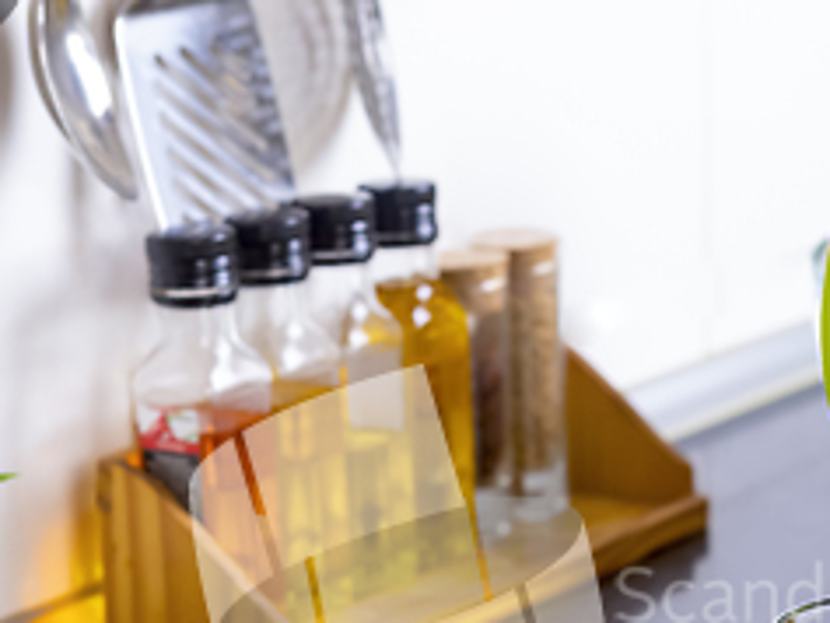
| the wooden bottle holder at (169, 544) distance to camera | 95.4 cm. |
